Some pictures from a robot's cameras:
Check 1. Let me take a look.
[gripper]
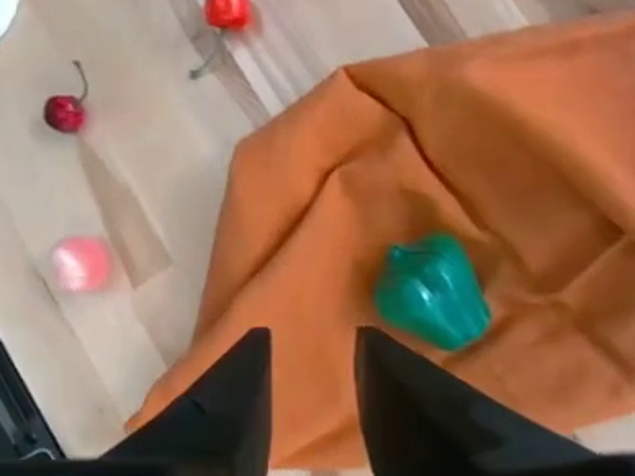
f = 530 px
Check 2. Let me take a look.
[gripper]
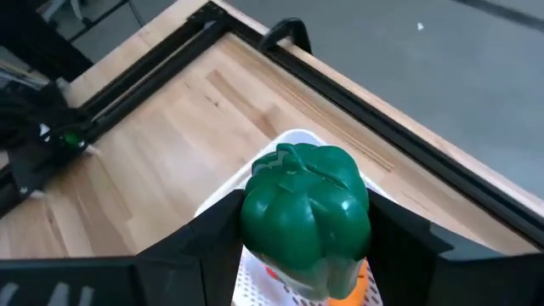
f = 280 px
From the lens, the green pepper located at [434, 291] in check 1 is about 9.6 inches away.
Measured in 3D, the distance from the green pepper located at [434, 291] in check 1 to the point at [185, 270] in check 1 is 5.6 inches.
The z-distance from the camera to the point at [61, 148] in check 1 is 12.4 inches.
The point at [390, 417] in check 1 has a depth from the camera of 3.3 inches.
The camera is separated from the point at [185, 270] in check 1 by 12.0 inches.
